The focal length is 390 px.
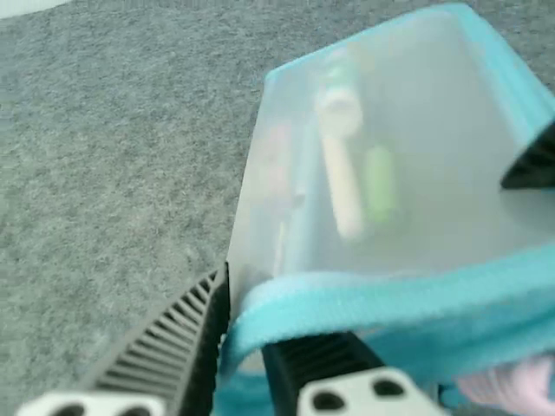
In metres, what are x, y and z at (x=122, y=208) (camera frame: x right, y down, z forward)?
(-0.086, -0.001, 0.220)

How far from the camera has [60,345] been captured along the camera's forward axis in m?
0.19

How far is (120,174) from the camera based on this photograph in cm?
23.1

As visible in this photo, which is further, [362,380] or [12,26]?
[12,26]

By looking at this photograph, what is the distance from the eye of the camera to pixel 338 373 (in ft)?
0.27

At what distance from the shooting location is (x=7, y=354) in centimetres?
18.8

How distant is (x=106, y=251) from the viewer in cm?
20.9

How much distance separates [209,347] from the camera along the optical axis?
0.313ft

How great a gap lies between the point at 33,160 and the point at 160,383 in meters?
0.22

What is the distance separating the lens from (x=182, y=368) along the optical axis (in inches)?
3.24

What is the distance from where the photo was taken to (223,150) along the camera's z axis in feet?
0.74

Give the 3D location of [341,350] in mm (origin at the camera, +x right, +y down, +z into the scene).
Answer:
(15, 31, 88)

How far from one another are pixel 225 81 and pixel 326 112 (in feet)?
0.27

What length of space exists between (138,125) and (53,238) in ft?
0.28

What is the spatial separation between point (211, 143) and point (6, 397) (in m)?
0.16

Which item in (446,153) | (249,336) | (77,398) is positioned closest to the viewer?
(77,398)

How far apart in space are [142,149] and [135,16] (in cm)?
14.6

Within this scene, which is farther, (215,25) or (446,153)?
(215,25)

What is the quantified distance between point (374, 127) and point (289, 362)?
0.14m

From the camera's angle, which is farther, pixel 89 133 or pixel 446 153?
pixel 89 133

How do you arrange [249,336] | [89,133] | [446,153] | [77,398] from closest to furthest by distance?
1. [77,398]
2. [249,336]
3. [446,153]
4. [89,133]

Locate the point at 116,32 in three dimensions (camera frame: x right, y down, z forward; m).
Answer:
(-0.124, -0.138, 0.306)

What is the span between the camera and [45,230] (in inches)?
8.62
